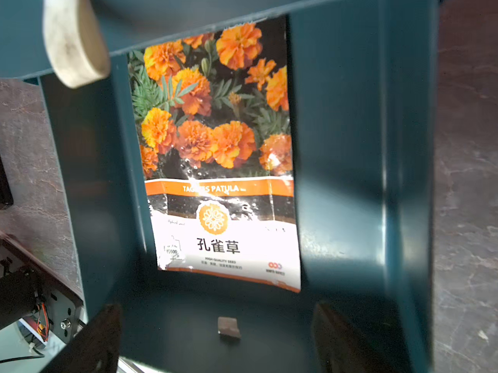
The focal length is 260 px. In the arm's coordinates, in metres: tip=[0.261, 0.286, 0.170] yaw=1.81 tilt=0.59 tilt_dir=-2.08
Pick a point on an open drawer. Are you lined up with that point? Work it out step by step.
Open drawer: pixel (348, 147)
Spot straight below the gripper: (270, 247)
Gap right in the image: about 0.043 m
Gap up in the image: about 0.061 m
Image right, in the arm's axes = (cos(yaw), sin(yaw)) = (cos(1.81), sin(1.81)) = (-0.237, 0.972)
Image up, in the arm's axes = (-sin(yaw), cos(yaw)) = (-0.972, -0.237)
Move = gap right * image right + gap up * image up = 0.043 * (-0.237, 0.972) + 0.061 * (-0.972, -0.237) = (-0.069, 0.027) m
New position = tip + move = (0.261, 0.286) + (-0.069, 0.027) = (0.192, 0.313) m
Length of the move = sqrt((-0.069)^2 + 0.027^2) = 0.074 m
Lined up (within 0.02 m)? 0.074 >= 0.02, so no
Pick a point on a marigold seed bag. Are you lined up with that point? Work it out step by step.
Marigold seed bag: pixel (216, 154)
Spot straight below the gripper: (270, 247)
Gap right in the image: about -0.035 m
Gap up in the image: about 0.056 m
Image right, in the arm's axes = (cos(yaw), sin(yaw)) = (cos(1.81), sin(1.81)) = (-0.237, 0.972)
Image up, in the arm's axes = (-sin(yaw), cos(yaw)) = (-0.972, -0.237)
Move = gap right * image right + gap up * image up = -0.035 * (-0.237, 0.972) + 0.056 * (-0.972, -0.237) = (-0.046, -0.047) m
New position = tip + move = (0.261, 0.286) + (-0.046, -0.047) = (0.215, 0.239) m
Length of the move = sqrt((-0.046)^2 + (-0.047)^2) = 0.066 m
Lined up (within 0.02 m)? 0.066 >= 0.02, so no
